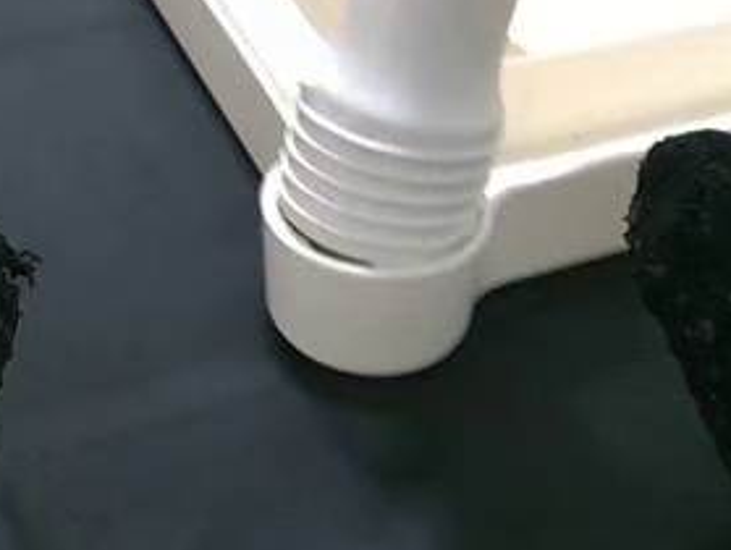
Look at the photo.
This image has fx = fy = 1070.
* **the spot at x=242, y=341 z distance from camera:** 272 mm
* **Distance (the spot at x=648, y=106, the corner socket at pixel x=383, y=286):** 121 mm
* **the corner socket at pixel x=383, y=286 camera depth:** 241 mm
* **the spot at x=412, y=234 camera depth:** 235 mm
